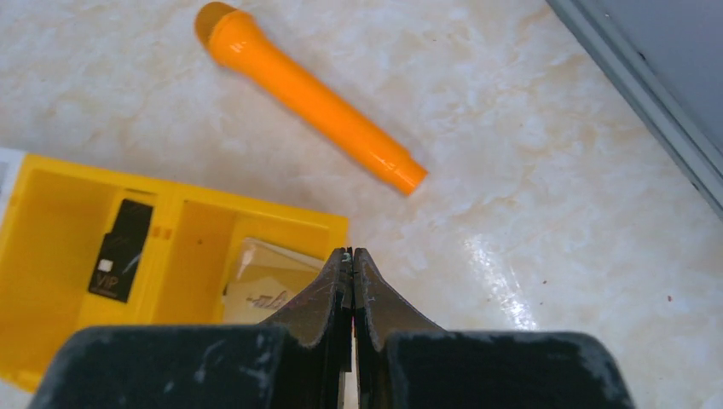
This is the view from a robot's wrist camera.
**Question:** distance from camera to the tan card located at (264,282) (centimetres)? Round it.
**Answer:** 30 centimetres

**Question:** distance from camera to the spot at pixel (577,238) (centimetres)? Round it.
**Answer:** 28 centimetres

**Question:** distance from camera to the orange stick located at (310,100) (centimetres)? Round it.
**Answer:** 29 centimetres

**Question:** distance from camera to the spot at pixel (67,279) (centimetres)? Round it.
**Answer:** 30 centimetres

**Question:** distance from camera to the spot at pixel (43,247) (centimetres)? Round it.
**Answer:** 27 centimetres

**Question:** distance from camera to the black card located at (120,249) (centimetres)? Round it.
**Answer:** 32 centimetres

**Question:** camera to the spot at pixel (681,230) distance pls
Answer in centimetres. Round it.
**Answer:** 27 centimetres

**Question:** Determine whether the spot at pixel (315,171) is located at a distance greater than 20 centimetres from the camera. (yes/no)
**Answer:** yes

